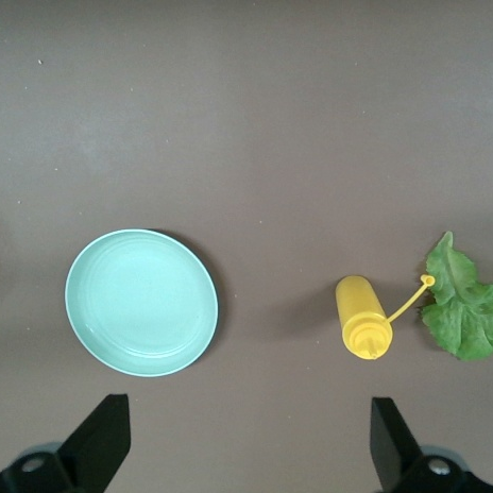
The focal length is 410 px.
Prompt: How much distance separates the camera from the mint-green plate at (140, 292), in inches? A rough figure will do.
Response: roughly 21 in

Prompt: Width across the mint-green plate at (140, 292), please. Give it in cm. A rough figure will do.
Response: roughly 20 cm

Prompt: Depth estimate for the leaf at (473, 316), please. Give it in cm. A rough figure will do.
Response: roughly 52 cm

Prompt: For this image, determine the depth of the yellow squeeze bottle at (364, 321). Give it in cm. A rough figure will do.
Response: roughly 39 cm

